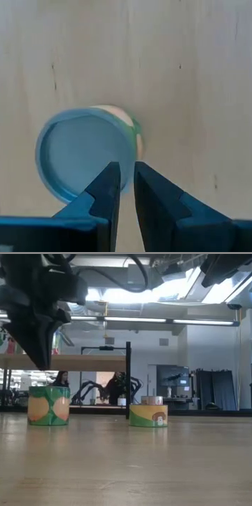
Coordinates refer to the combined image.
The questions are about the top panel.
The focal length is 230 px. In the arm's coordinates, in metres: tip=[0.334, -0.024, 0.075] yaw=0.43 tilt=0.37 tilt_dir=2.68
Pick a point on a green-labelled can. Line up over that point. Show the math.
Green-labelled can: at (84, 159)
Spot straight below the gripper: (140, 148)
Error right in the image ≈ -0.030 m
Error up in the image ≈ 0.000 m
Image right, in the arm's axes = (cos(yaw), sin(yaw)) = (cos(0.43), sin(0.43)) = (0.909, 0.417)
Image up, in the arm's axes = (-sin(yaw), cos(yaw)) = (-0.417, 0.909)
Move = error right × image right + error up × image up = -0.030 × (0.909, 0.417) + 0.000 × (-0.417, 0.909) = (-0.027, -0.013) m
New position = tip + move = (0.334, -0.024) + (-0.027, -0.013) = (0.307, -0.037) m
Length of the move = √((-0.027)² + (-0.013)²) = 0.030 m
Lined up already (within 0.02 m)? 0.030 ≥ 0.02, so no
